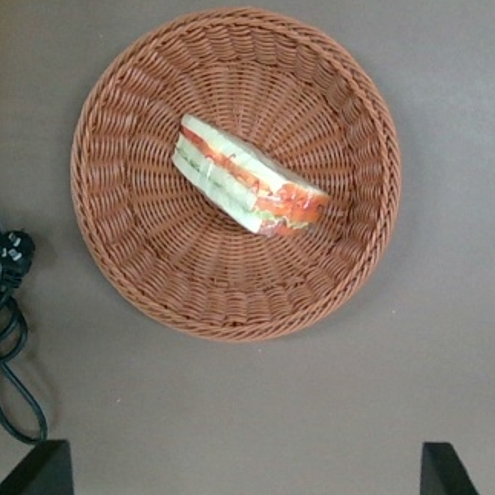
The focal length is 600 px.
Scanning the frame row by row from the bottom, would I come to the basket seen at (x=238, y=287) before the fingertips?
No.
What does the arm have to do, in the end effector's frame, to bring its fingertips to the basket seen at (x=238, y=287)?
4.1 centimetres to the left, 4.3 centimetres down, 41.9 centimetres forward.
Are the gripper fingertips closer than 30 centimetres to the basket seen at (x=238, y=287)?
No.
